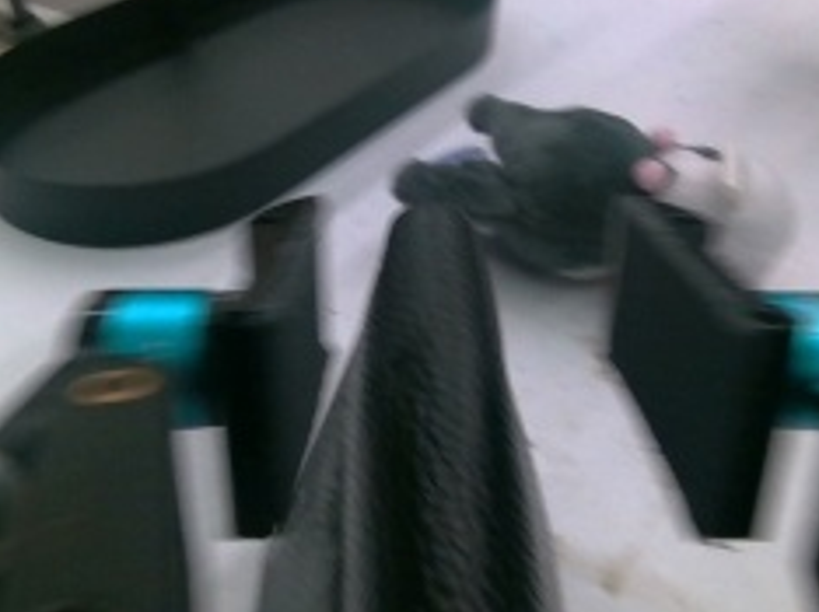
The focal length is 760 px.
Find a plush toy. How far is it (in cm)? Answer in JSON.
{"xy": [575, 159], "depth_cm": 25.1}
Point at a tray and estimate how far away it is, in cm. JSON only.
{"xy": [169, 110], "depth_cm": 36.7}
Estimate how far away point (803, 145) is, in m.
0.36
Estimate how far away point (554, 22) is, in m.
0.45
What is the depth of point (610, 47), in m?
0.43
